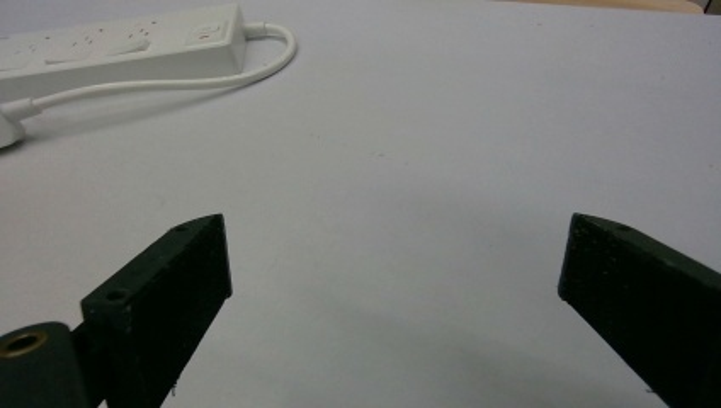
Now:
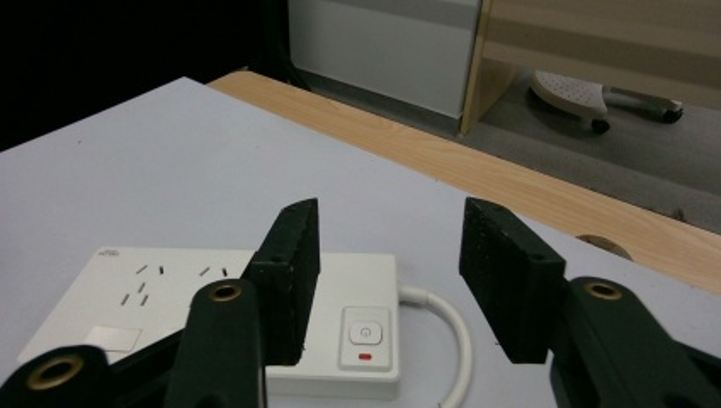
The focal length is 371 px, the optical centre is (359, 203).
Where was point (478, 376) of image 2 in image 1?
[300, 56]
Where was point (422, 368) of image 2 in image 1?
[260, 60]
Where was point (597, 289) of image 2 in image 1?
on the gripper
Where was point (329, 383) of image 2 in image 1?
[180, 59]
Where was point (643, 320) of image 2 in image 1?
on the gripper
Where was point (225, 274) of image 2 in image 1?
[101, 31]
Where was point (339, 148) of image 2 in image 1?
out of view
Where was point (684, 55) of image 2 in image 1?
out of view
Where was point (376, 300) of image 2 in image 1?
[219, 20]
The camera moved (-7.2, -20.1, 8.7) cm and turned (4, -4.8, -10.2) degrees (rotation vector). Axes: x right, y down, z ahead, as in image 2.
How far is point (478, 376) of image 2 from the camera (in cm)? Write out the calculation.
In image 1: (300, 56)
Lens distortion: small
Corrected for the turn = (300, 56) rotated by (-4, 4.8, 10.2) degrees = (356, 81)
Disparity in y = 81 - 376 = -295 px
Pixels from centre = 81 - 203 = -122 px
Depth = (focal length * move down - pixels from centre * move ahead) / disparity = (371 * (-20.1) - (-122) * 8.7) / (-295) = (-7457.1 - (-1061.4)) / (-295) = -6395.7 / (-295) = 21.7 cm
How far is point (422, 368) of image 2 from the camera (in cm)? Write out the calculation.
In image 1: (260, 60)
Lens distortion: small
Corrected for the turn = (260, 60) rotated by (-4, 4.8, 10.2) degrees = (318, 79)
Disparity in y = 79 - 368 = -289 px
Pixels from centre = 79 - 203 = -124 px
Depth = (focal length * move down - pixels from centre * move ahead) / disparity = (371 * (-20.1) - (-124) * 8.7) / (-289) = (-7457.1 - (-1078.8)) / (-289) = -6378.3 / (-289) = 22.1 cm
